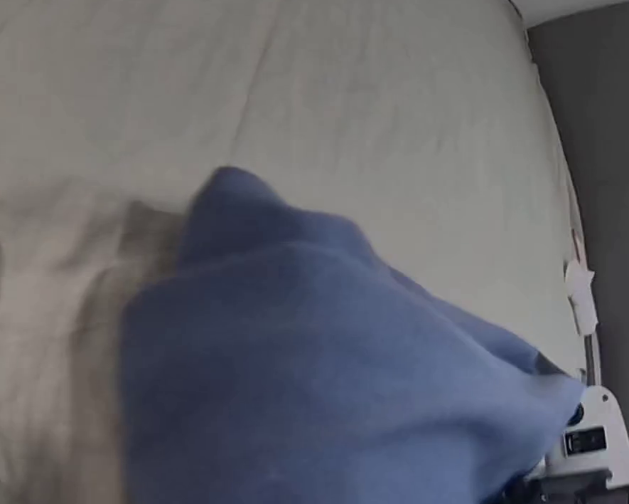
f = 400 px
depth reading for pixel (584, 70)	1054 millimeters
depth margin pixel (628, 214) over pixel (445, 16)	462 millimeters
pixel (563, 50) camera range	1130 millimeters
